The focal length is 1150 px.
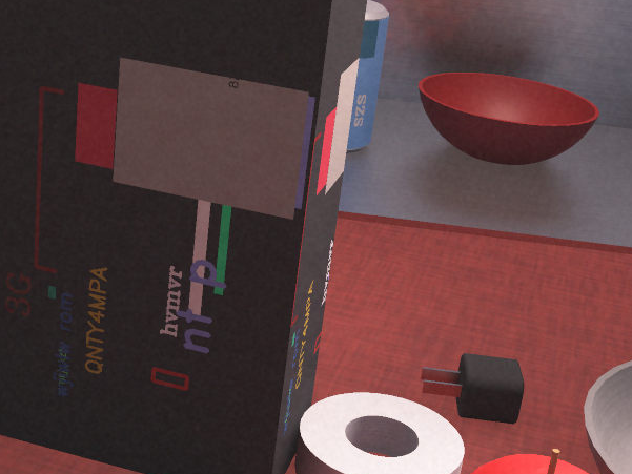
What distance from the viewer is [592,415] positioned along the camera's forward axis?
489 mm

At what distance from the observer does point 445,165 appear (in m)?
0.890

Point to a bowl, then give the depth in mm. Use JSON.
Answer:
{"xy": [507, 106], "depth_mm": 983}

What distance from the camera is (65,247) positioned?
0.451m

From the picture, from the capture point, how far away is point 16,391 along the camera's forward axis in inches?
18.99

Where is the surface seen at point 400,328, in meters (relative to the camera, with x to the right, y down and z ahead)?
(0.046, 0.050, 0.635)

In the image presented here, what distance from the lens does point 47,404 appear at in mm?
480

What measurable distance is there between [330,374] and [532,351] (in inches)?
4.79

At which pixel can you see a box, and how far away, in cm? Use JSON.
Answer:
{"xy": [141, 178], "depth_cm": 43.2}

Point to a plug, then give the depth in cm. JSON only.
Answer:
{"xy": [480, 387], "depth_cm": 54.4}

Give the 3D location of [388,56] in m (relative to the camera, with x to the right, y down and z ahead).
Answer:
(0.065, -0.162, 1.031)

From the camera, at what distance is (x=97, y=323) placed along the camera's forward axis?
0.460m

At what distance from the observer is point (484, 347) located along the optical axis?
62.7 centimetres

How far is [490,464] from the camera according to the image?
420 mm

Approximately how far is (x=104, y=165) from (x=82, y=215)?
0.024 metres
